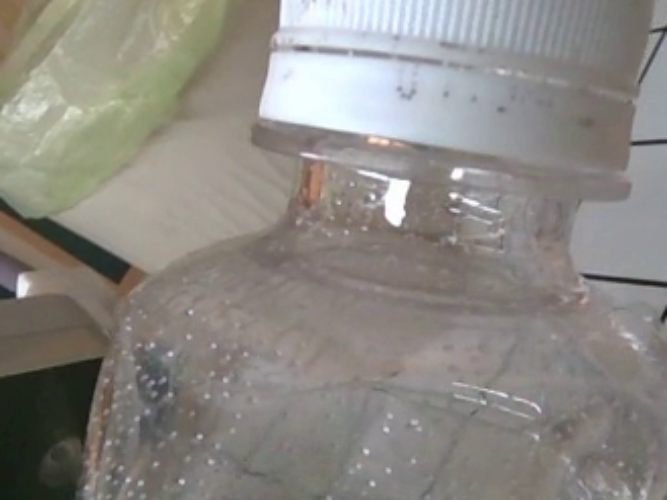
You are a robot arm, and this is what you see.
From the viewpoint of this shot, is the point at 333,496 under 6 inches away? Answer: Yes.
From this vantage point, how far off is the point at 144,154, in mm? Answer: Roughly 450 millimeters from the viewpoint.
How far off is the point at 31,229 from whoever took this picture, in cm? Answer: About 71.8 centimeters from the camera.
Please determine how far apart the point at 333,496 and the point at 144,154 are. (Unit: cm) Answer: About 40.5 centimeters.
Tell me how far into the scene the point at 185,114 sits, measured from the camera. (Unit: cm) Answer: I'd estimate 44.1 centimeters.
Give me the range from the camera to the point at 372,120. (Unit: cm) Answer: Roughly 8.3 centimeters from the viewpoint.
